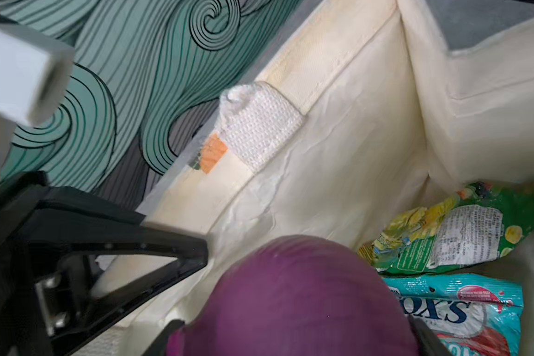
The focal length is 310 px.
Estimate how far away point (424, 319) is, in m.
0.240
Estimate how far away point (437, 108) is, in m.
0.173
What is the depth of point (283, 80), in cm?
15.6
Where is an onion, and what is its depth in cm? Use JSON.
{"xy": [299, 331], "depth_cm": 7.0}
